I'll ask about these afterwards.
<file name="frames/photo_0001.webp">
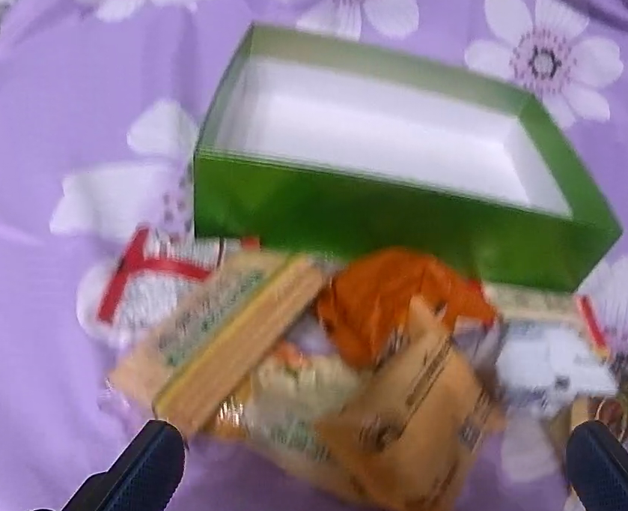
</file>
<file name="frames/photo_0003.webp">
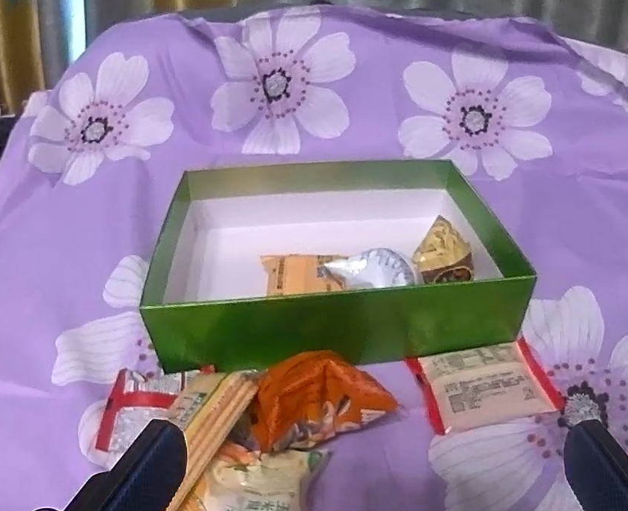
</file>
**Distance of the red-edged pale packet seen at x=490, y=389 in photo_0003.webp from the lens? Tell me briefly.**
27.9 cm from the camera.

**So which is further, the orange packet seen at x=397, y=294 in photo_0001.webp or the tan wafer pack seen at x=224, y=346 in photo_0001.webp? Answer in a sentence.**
The orange packet lies farther out.

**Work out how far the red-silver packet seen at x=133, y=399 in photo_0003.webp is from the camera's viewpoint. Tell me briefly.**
Around 27.5 cm.

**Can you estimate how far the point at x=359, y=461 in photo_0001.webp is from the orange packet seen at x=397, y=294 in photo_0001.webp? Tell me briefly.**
8.4 cm or so.

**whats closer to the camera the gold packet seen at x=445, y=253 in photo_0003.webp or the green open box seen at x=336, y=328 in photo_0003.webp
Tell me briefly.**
the green open box

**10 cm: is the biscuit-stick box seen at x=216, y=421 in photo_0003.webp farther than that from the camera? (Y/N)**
Y

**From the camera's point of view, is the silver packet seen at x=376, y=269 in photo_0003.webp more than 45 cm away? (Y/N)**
N

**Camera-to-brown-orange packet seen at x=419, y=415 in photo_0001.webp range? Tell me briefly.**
16.8 cm.

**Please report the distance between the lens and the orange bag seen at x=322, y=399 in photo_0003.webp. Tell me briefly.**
25.5 cm from the camera.

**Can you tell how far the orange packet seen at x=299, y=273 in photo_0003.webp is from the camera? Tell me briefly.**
Maybe 36.2 cm.

